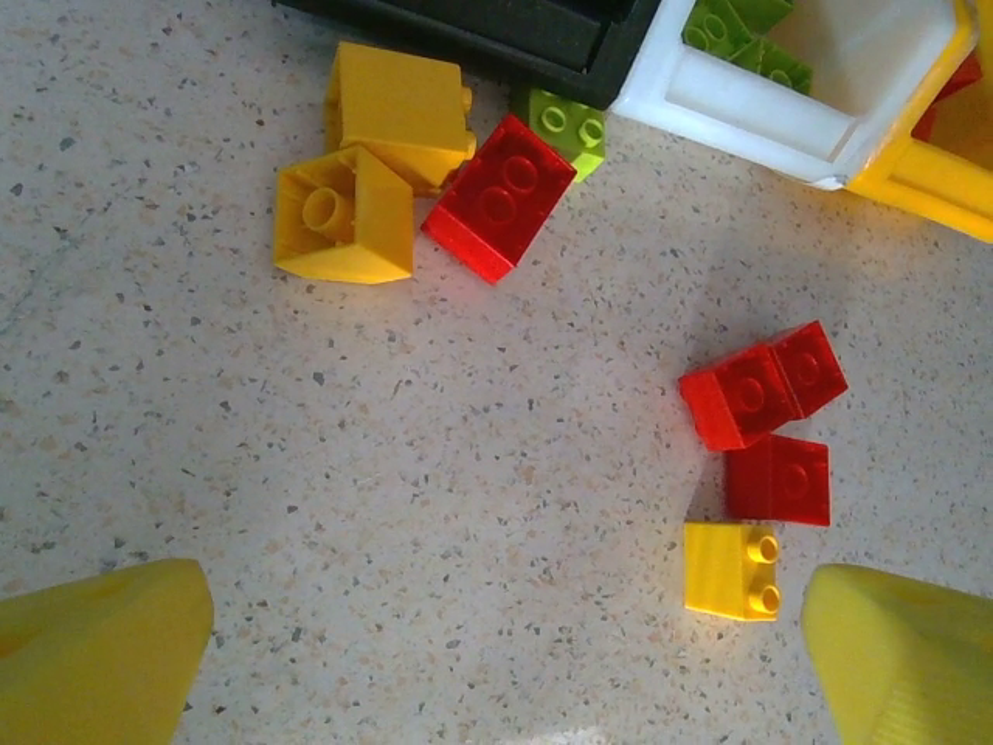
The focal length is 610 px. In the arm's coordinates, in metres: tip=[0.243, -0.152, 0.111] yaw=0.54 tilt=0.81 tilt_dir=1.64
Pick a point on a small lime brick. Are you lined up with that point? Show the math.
Small lime brick: at (563, 123)
Going straight down, the gripper lands at: (362, 554)
Offset right in the picture ~ 0.058 m
Offset up in the picture ~ 0.147 m
Picture right, in the arm's axes = (cos(yaw), sin(yaw)) = (cos(0.54), sin(0.54)) = (0.858, 0.514)
Picture up, in the arm's axes = (-sin(yaw), cos(yaw)) = (-0.514, 0.858)
Move = offset right * picture right + offset up * picture up = 0.058 * (0.858, 0.514) + 0.147 * (-0.514, 0.858) = (-0.026, 0.156) m
New position = tip + move = (0.243, -0.152) + (-0.026, 0.156) = (0.217, 0.004) m
Length of the move = sqrt((-0.026)**2 + 0.156**2) = 0.158 m
Lined up (within 0.02 m)? 0.158 >= 0.02, so no
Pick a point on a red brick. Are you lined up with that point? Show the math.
Red brick: at (498, 199)
Going straight down, the gripper lands at: (362, 554)
Offset right in the picture ~ 0.034 m
Offset up in the picture ~ 0.113 m
Picture right, in the arm's axes = (cos(yaw), sin(yaw)) = (cos(0.54), sin(0.54)) = (0.858, 0.514)
Picture up, in the arm's axes = (-sin(yaw), cos(yaw)) = (-0.514, 0.858)
Move = offset right * picture right + offset up * picture up = 0.034 * (0.858, 0.514) + 0.113 * (-0.514, 0.858) = (-0.029, 0.114) m
New position = tip + move = (0.243, -0.152) + (-0.029, 0.114) = (0.214, -0.038) m
Length of the move = sqrt((-0.029)**2 + 0.114**2) = 0.118 m
Lined up (within 0.02 m)? 0.118 >= 0.02, so no
